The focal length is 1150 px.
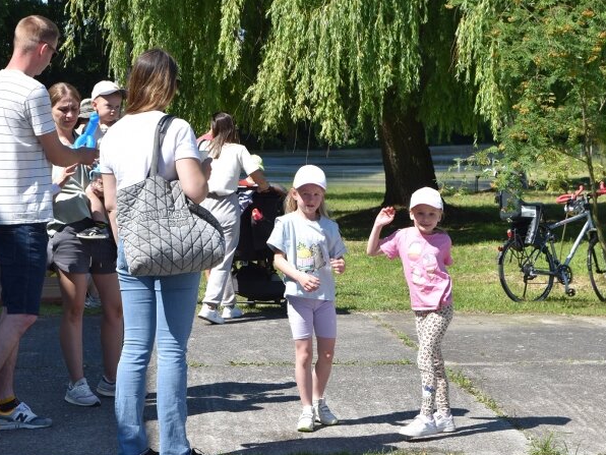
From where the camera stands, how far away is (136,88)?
195 inches

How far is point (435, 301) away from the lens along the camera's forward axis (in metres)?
5.69

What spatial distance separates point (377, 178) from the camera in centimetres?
3757

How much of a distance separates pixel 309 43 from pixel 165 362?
1055cm

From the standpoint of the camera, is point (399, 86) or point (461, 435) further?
point (399, 86)

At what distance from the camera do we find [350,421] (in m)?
5.92

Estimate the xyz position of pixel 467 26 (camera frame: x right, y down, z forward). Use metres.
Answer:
(2.04, -2.49, 14.41)

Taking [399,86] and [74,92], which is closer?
[74,92]

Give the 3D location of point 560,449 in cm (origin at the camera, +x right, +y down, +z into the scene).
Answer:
(119, 103, 535)

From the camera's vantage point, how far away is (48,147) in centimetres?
552

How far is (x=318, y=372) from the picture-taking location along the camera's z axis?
5856 millimetres

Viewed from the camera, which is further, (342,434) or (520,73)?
(520,73)

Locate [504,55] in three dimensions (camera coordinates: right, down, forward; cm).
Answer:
(185, -157, 1061)

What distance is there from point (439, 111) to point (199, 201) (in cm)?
1164

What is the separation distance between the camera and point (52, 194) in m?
5.68

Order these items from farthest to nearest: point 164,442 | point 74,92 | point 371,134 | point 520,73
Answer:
point 371,134 > point 520,73 > point 74,92 > point 164,442

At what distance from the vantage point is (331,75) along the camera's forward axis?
14.9 m

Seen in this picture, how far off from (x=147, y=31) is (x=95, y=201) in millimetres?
10632

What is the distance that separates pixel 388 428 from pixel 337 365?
1.56m

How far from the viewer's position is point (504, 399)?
6408 millimetres

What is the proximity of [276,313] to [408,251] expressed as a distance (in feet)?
13.4

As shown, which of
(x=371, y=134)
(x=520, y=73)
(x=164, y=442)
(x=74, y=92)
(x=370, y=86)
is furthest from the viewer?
(x=371, y=134)

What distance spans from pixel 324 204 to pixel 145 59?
1.48 metres
